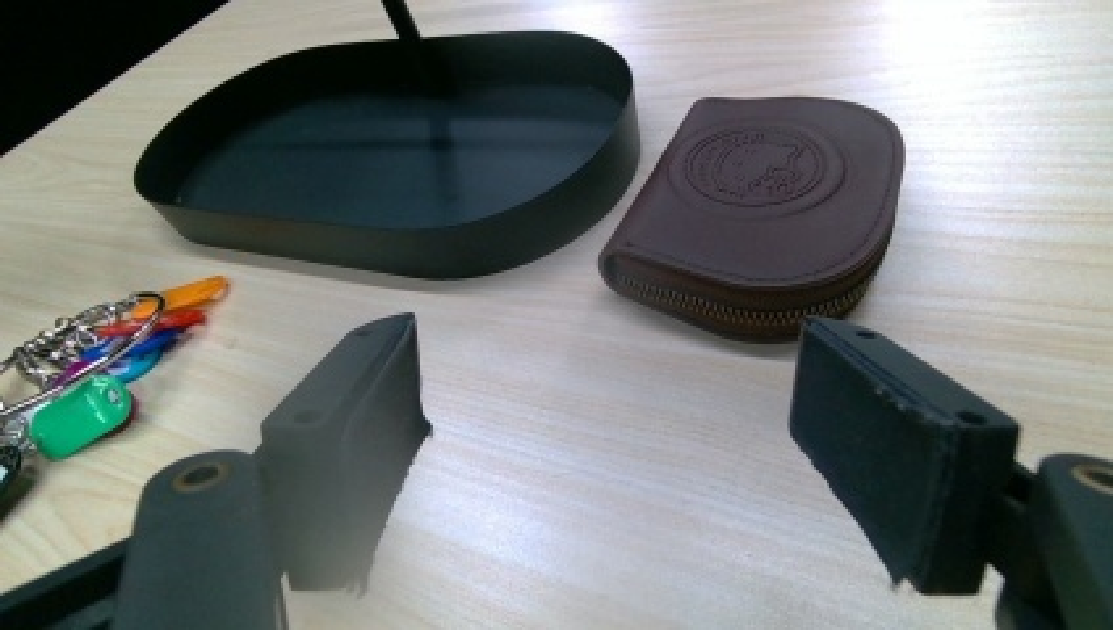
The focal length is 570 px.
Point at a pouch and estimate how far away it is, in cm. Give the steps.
Location: (767, 208)
Opposite edges: (657, 167), (879, 256)
Size in the image = √((879 - 657)² + (256 - 167)²) = 239 px
True size ≈ 8.2 cm
Depth = focal length · true size / size in the image = 570 · 8.2 / 239 = 19.6 cm
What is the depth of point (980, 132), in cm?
22.5
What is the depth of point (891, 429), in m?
0.073
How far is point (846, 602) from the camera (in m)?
0.136
